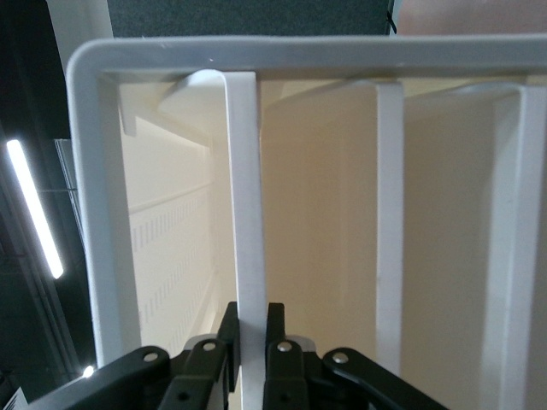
**Would you say point (336, 384) or the drawer at (244, 213) is farther from the camera?**
the drawer at (244, 213)

**Verify: point (415, 135) has smaller depth from the camera than point (93, 120). Write 1 for yes and 0 for no.**
0

**Depth estimate for point (179, 339), please. Use cm.**
25.3 cm

